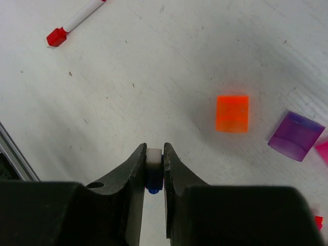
estimated width of the orange cap seen at <232, 114> - 0.03 m
the small white cap seen at <154, 156> vs the red-capped pen seen at <77, 21> farther - the red-capped pen
